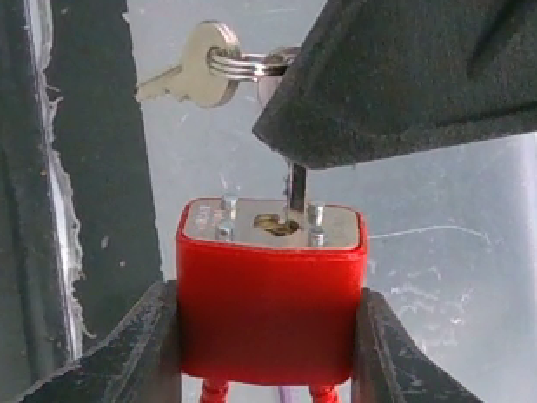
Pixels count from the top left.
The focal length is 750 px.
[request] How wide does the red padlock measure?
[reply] 1.3 in.
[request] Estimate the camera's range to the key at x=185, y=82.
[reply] 5.1 in.
